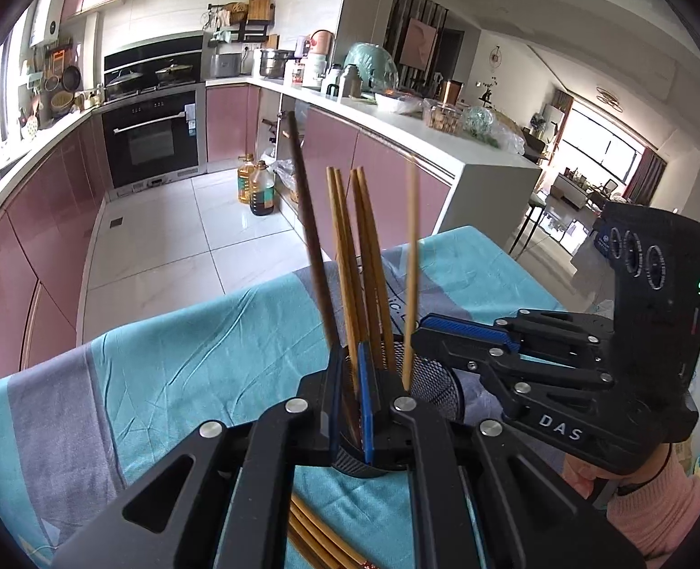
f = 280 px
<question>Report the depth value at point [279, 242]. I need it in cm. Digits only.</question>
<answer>146.4</answer>
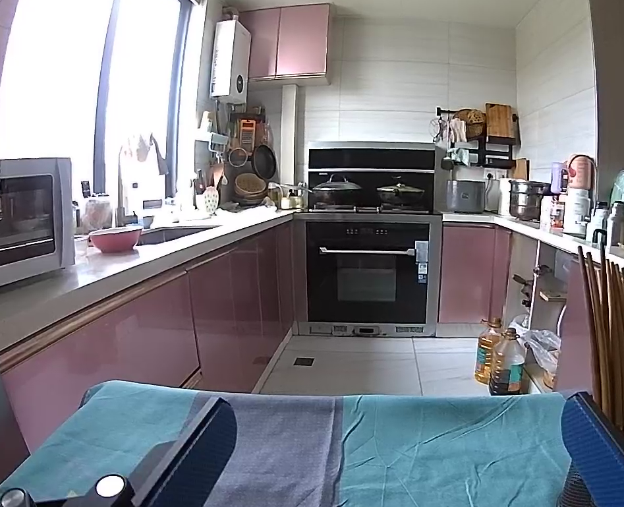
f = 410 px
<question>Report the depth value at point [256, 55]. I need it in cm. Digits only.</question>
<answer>256.8</answer>
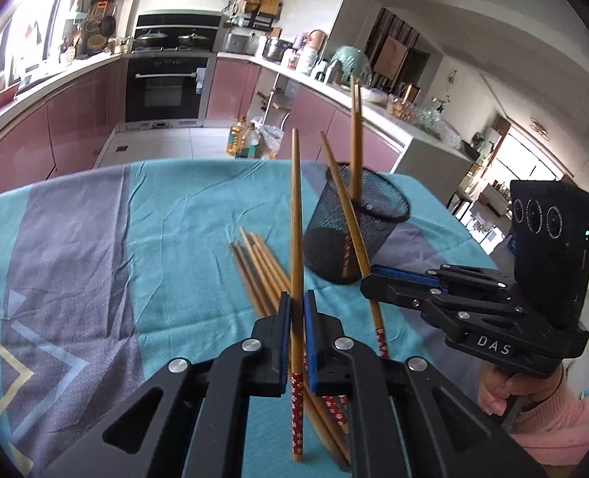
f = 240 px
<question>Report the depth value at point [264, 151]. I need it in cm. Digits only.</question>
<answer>165.3</answer>
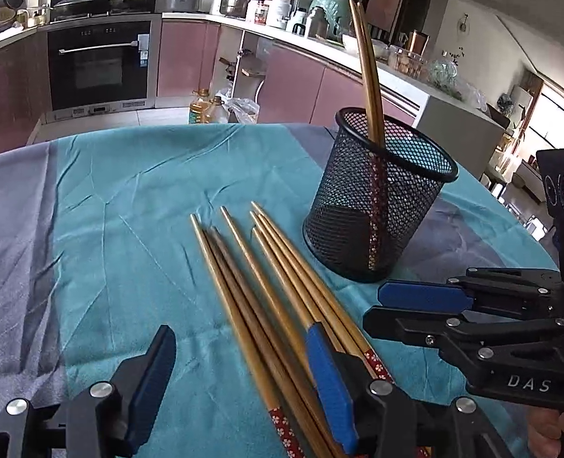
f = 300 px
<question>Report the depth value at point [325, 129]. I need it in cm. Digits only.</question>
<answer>36.3</answer>
